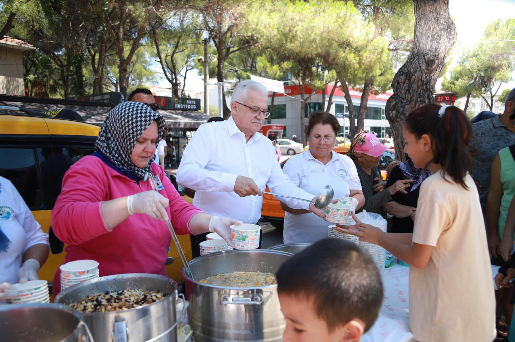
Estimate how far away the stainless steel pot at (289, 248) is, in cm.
218.4
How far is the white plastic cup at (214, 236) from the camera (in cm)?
212.1
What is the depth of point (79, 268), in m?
1.42
